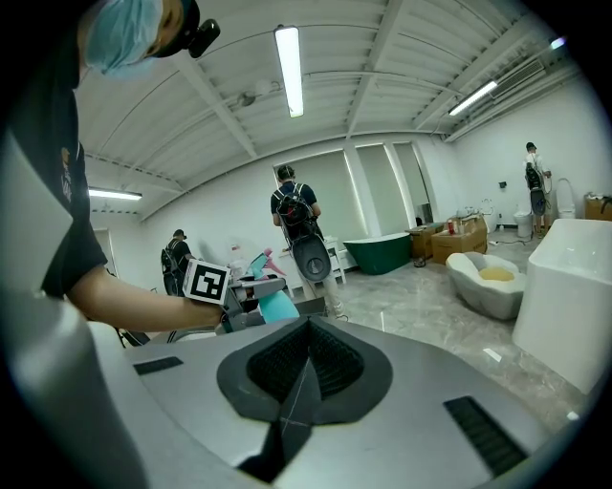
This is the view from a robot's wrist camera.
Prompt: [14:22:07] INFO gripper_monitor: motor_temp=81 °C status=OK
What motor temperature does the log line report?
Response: The log line reports a motor temperature of 81 °C.

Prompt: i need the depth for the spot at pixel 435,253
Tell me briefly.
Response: It's about 191 cm away.

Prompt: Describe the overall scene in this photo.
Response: A fisheye view shows a bright room with white walls, a shiny tiled floor and long ceiling lights, where several people in dark tops are standing. Bathtubs, toilets and cardboard boxes are placed around the room. In the foreground, a masked person's arm reaches across beside a large grey surface with black parts.

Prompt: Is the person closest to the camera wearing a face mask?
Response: Yes, a blue one.

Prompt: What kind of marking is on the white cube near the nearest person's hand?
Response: A black-and-white square code pattern.

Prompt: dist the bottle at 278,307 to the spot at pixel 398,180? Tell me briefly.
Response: It's about 358 cm.

